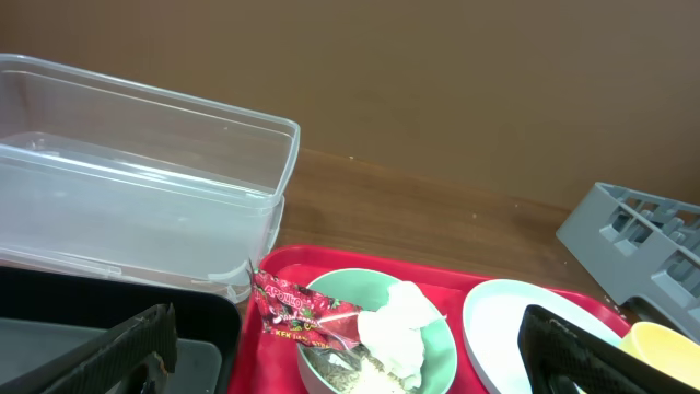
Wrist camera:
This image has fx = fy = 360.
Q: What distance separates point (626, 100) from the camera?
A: Estimated at 574 millimeters.
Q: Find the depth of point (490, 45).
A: Roughly 531 millimeters.
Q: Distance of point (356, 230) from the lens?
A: 437 millimeters, roughly.
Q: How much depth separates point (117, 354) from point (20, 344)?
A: by 153 millimeters
